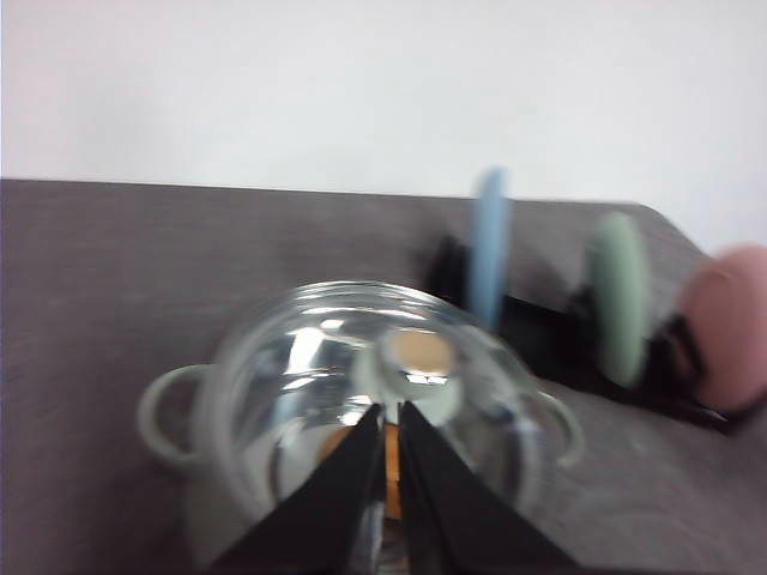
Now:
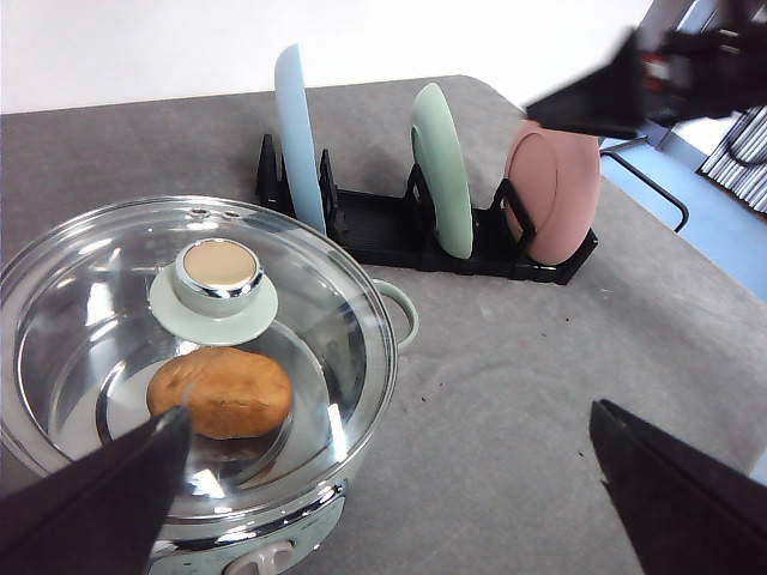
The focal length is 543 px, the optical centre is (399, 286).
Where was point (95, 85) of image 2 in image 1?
[315, 175]
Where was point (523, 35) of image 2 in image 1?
[705, 171]
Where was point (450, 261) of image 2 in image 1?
[605, 385]
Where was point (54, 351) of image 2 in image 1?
[260, 395]
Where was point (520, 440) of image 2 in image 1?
out of view
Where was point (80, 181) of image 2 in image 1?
[290, 252]
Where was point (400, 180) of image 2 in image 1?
[562, 294]
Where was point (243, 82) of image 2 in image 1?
[431, 185]
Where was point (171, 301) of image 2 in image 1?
[368, 374]
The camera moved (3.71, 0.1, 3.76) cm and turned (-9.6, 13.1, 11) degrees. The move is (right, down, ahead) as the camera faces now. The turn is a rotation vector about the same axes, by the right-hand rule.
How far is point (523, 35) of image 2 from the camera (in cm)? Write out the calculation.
In image 1: (705, 171)
Lens distortion: small
With the camera's turn undone = (705, 171) rotated by (9.6, -13.1, -11) degrees = (536, 43)
Disparity in x = 536 - 523 = 13 px
Pixels from centre = 536 - 399 = 137 px
Depth = (focal length * move right - pixels from centre * move ahead) / disparity = (543 * 3.71 - 137 * 3.76) / 13 = (2014.53 - 515.12) / 13 = 1499.41 / 13 = 115.3 cm
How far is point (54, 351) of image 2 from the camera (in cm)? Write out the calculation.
In image 1: (260, 395)
Lens distortion: small
With the camera's turn undone = (260, 395) rotated by (9.6, -13.1, -11) degrees = (140, 346)
Disparity in x = 140 - 54 = 86 px
Pixels from centre = 140 - 399 = -259 px
Depth = (focal length * move right - pixels from centre * move ahead) / disparity = (543 * 3.71 - (-259) * 3.76) / 86 = (2014.53 - (-973.84)) / 86 = 2988.37 / 86 = 34.7 cm
